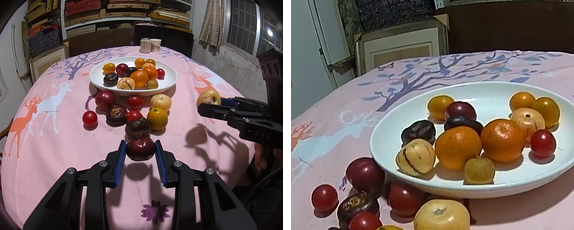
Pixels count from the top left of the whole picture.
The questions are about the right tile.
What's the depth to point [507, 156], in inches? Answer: Roughly 10in
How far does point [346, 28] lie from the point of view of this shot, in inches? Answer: Roughly 69in
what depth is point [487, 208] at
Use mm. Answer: Roughly 225mm
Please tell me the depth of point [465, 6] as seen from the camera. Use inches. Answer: Roughly 57in
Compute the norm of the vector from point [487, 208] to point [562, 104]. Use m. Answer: Roughly 0.19m
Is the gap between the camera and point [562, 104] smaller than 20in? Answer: Yes
